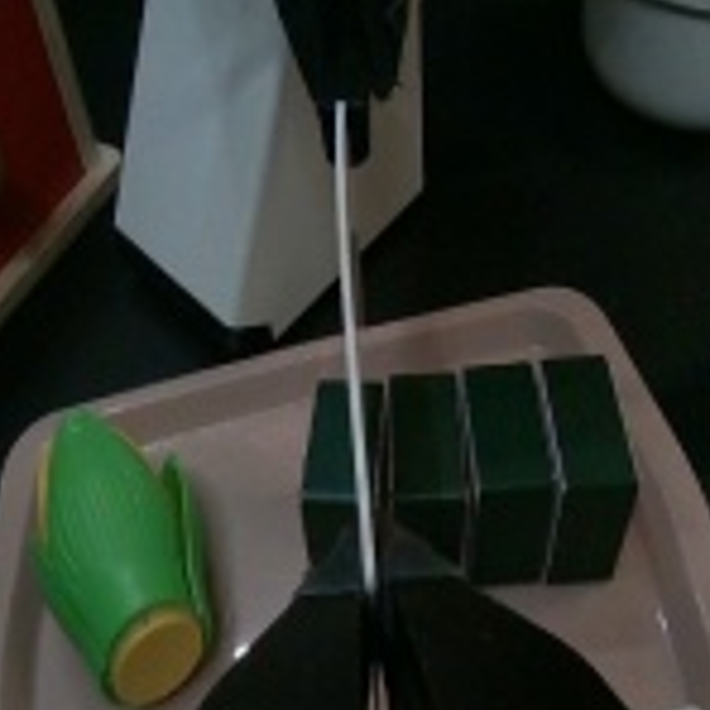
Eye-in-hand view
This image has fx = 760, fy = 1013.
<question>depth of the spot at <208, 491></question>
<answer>Its depth is about 24.0 centimetres.</answer>
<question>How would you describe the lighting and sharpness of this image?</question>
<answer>The image is dim and rather blurry, with a dark background.</answer>
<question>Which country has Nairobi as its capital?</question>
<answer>Kenya</answer>
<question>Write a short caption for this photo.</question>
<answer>A robot's gripper reaches over a tray of play objects on a dark surface.</answer>
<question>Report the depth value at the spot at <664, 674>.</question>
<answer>Approximately 19.4 centimetres.</answer>
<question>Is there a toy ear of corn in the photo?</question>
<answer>Yes, a toy ear of corn with a green husk is on the left.</answer>
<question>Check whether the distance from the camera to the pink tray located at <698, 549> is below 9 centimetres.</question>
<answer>nope</answer>
